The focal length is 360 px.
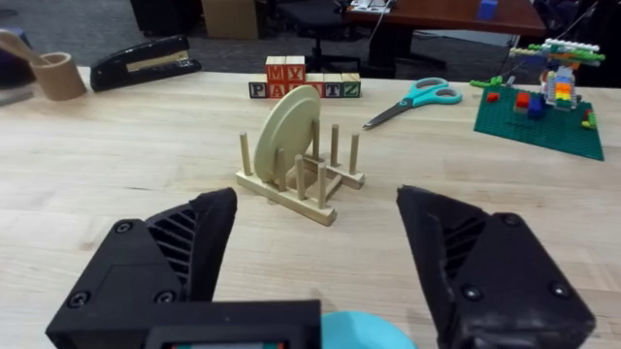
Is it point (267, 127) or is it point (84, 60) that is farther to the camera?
point (84, 60)

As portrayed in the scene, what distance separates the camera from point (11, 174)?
1.416 ft

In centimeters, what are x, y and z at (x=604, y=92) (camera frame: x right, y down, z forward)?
(49.2, -13.1, 60.4)

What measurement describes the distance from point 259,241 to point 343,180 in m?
0.124

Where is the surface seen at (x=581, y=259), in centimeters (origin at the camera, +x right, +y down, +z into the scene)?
(25.6, 8.7, 34.0)

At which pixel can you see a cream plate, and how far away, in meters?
(289,126), 0.353 meters

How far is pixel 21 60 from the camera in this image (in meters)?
0.598

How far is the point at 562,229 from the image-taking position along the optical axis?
0.369 metres

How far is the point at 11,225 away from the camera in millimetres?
370

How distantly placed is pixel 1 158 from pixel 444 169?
0.566 meters

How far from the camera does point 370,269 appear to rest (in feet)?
1.088

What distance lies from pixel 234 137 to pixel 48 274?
0.257 meters

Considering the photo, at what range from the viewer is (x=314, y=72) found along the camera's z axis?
237.4 cm

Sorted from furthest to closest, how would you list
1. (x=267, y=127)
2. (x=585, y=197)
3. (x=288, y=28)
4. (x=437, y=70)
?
(x=288, y=28), (x=437, y=70), (x=585, y=197), (x=267, y=127)

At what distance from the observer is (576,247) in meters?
0.351

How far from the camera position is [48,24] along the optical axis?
3239mm

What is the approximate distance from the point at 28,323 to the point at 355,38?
9.705 ft

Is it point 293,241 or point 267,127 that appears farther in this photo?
point 293,241
